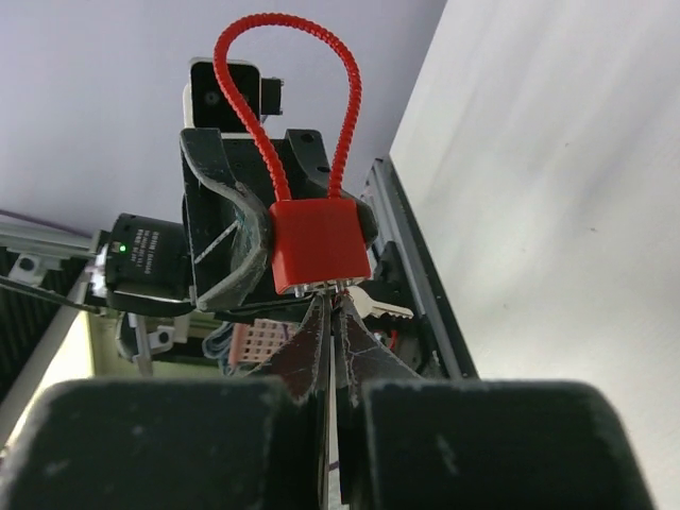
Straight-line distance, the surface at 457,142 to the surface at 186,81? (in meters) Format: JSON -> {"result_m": 0.42}
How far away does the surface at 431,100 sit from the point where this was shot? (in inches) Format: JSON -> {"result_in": 20}
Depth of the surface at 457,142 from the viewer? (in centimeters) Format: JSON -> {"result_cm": 43}
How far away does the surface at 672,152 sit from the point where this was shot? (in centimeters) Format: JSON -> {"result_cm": 21}
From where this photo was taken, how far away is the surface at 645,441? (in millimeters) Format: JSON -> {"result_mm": 198}
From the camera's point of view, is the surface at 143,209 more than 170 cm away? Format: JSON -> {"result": false}
